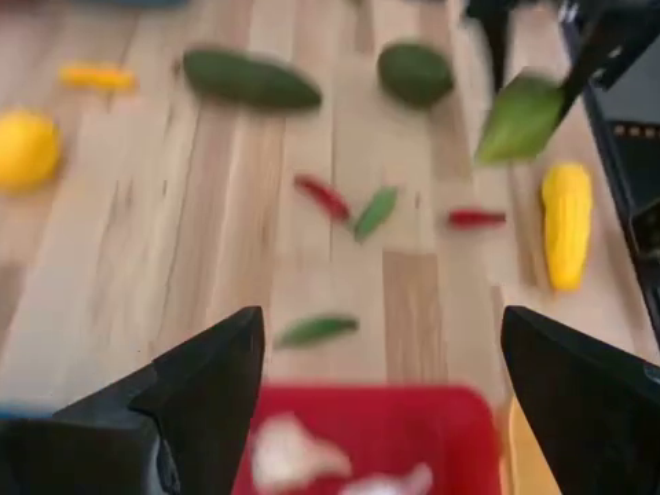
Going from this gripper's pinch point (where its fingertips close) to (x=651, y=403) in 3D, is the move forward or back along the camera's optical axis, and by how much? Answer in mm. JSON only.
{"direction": "back", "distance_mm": 49}

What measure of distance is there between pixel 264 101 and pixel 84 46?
0.18 meters

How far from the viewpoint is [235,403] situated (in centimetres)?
8.6

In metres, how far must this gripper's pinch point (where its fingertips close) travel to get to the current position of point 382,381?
0.23

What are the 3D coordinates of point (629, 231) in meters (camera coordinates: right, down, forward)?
(0.272, -0.014, 0.395)

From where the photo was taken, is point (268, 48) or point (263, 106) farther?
point (268, 48)

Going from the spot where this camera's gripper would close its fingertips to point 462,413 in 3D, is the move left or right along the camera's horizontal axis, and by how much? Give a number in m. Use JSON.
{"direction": "right", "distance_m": 0.070}

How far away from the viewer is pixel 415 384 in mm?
321

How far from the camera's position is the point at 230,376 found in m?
0.08

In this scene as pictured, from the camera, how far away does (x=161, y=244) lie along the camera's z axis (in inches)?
13.68

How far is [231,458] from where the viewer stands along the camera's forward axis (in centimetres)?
8.6

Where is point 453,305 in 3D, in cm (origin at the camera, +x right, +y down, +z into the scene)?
(9.8, 4.7, 35.2)

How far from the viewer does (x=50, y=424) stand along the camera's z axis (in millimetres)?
42

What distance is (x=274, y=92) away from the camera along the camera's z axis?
40.3 centimetres

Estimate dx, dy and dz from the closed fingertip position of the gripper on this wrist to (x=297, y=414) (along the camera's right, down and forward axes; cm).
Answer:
(-3.4, 8.6, 17.4)

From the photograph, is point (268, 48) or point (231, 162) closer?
point (231, 162)

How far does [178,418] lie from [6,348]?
0.31 m

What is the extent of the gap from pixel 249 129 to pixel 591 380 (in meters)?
0.38

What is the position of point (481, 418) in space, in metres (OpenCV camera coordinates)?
(0.090, 0.101, 0.259)

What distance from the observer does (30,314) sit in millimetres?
312

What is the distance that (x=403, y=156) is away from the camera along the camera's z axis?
41.4 centimetres

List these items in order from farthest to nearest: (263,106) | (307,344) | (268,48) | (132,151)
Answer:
1. (268,48)
2. (263,106)
3. (132,151)
4. (307,344)

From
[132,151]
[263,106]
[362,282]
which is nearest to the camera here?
[362,282]

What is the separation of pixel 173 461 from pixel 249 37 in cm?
46.9

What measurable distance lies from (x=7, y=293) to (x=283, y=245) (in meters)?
0.20

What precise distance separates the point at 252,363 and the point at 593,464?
66mm

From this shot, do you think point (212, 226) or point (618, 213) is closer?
point (212, 226)
